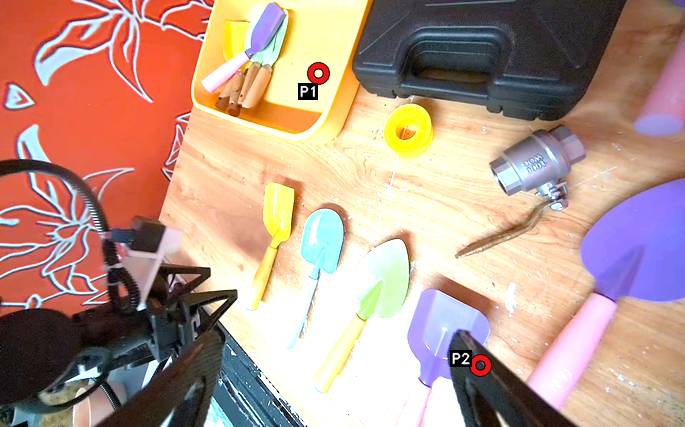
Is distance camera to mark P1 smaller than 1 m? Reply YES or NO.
YES
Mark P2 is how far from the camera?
0.077 m
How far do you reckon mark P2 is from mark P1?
0.432 m
